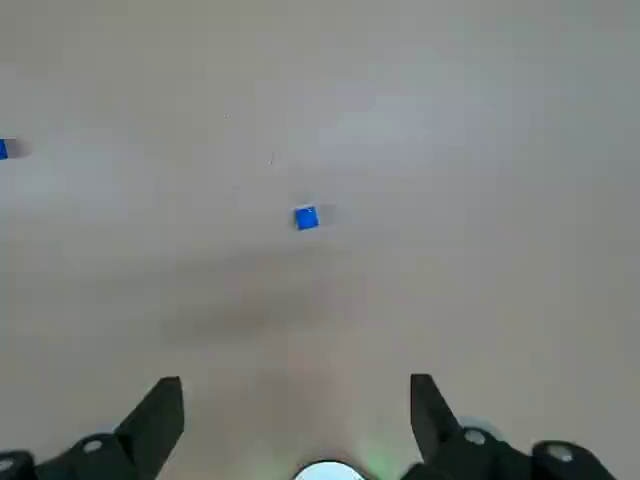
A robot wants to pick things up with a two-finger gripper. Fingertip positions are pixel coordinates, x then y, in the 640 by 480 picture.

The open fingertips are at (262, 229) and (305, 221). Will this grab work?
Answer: No

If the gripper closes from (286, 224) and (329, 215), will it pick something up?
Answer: Yes

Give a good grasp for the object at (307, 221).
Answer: [[290, 222], [324, 213]]

